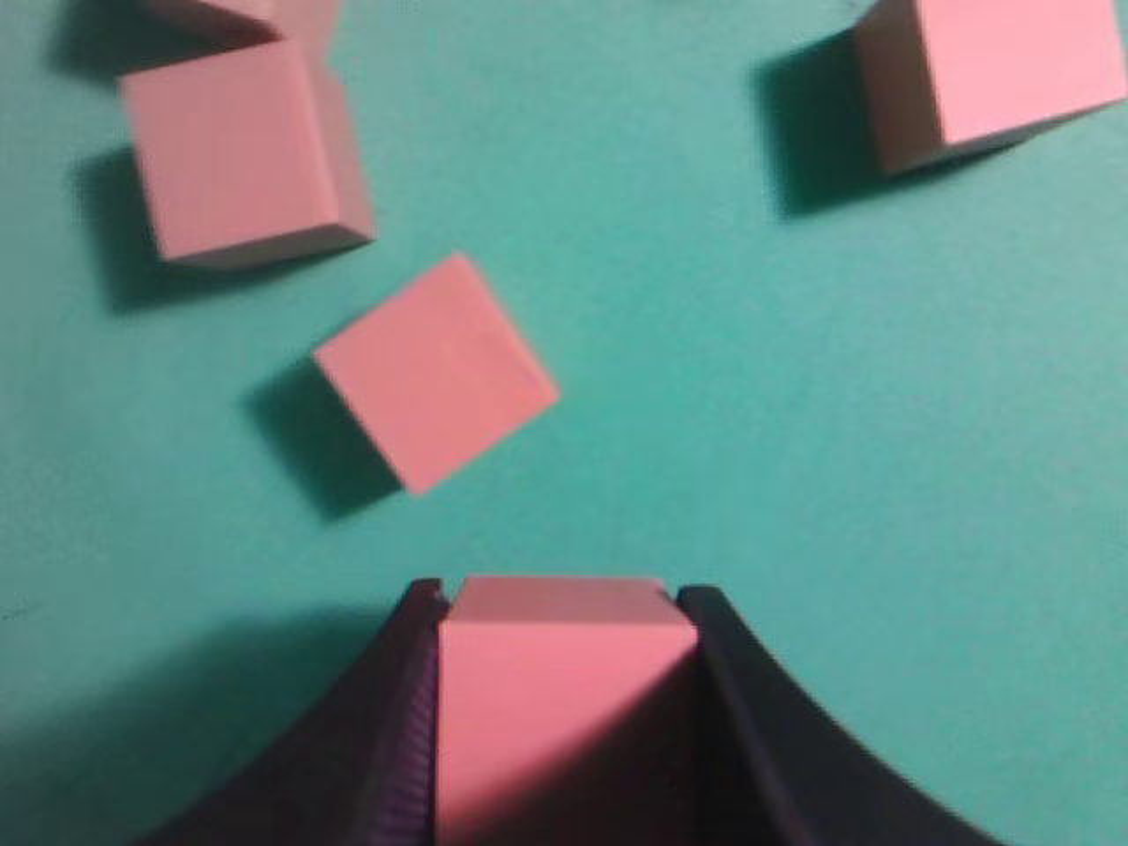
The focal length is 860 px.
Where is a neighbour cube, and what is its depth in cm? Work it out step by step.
Pixel: (249, 157)
Opposite edges: (144, 181), (352, 134)
Size in the image = √((352 - 144)² + (181 - 134)²) = 213 px
True size ≈ 3.8 cm
Distance = focal length × true size / size in the image = 860 × 3.8 / 213 = 15.3 cm
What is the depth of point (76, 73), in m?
0.169
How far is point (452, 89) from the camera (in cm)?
17.0
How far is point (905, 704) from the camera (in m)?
0.179
